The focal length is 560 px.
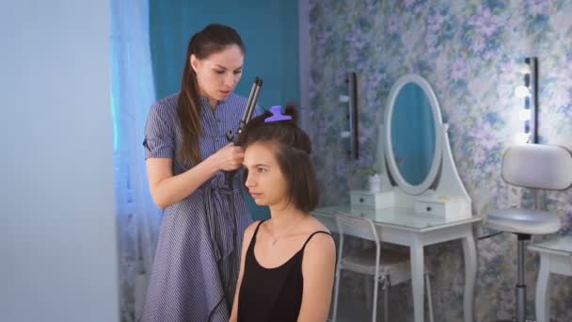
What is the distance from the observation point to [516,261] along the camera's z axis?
104 inches

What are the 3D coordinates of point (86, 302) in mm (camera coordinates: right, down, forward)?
(-289, 204, 807)

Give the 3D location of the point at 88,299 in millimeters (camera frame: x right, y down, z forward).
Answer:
(-285, 201, 809)

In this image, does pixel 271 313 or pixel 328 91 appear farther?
pixel 328 91

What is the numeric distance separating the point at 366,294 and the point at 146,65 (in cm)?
190

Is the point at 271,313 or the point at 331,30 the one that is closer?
the point at 271,313

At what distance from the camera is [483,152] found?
9.13 feet

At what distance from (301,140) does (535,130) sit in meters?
1.73

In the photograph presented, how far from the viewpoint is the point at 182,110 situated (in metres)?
1.35

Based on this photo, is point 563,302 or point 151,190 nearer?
point 151,190

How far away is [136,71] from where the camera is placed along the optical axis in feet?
9.32

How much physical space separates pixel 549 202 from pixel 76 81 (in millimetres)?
2326

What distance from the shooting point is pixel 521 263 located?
8.07 feet

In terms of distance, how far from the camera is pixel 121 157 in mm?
2857

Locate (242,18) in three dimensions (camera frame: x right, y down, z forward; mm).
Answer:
(-259, -842, 3305)

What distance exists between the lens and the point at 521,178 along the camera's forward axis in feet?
8.16

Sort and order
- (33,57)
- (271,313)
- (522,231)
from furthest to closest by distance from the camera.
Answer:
(522,231) → (271,313) → (33,57)

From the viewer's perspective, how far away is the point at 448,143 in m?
2.89

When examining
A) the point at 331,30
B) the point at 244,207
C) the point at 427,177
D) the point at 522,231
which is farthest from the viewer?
the point at 331,30

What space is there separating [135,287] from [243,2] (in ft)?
5.66

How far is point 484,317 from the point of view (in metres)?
2.85

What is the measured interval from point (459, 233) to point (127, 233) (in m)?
1.69

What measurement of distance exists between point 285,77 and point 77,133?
288 cm
